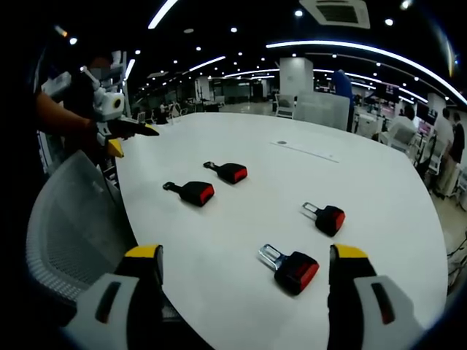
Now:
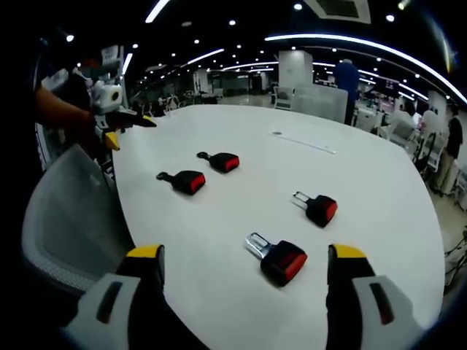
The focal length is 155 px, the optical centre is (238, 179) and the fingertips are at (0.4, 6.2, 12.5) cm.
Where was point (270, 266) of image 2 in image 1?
[284, 276]
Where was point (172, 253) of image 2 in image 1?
[182, 264]
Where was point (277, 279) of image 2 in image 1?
[291, 288]
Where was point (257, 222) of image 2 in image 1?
[268, 232]
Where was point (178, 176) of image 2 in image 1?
[186, 187]
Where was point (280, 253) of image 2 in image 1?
[293, 264]
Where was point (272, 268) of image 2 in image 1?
[287, 279]
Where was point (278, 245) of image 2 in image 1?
[291, 256]
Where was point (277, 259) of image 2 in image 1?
[291, 269]
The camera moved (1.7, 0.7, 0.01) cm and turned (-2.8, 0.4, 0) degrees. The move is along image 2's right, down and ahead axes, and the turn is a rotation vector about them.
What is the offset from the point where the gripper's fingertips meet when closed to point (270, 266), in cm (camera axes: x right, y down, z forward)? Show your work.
Match in image 1: (284, 276)
Lens distortion: too large to triangulate
Depth by eye ≈ 15.7 cm
Right of the camera ≈ 3.7 cm
Down from the camera ≈ 10.2 cm
From the fingertips = (right, down, depth) - fingertips = (3.7, 10.2, 15.7) - (0.4, 6.2, 12.5) = (3.3, 4.0, 3.2) cm
Between the fingers? no
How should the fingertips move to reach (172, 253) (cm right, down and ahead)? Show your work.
Match in image 1: (182, 264)
Lens distortion: too large to triangulate
Depth by eye ≈ 19.9 cm
Right of the camera ≈ -10.0 cm
Down from the camera ≈ 11.2 cm
From the fingertips = (right, down, depth) - fingertips = (-10.0, 11.2, 19.9) - (0.4, 6.2, 12.5) = (-10.4, 5.0, 7.4) cm
Between the fingers? no
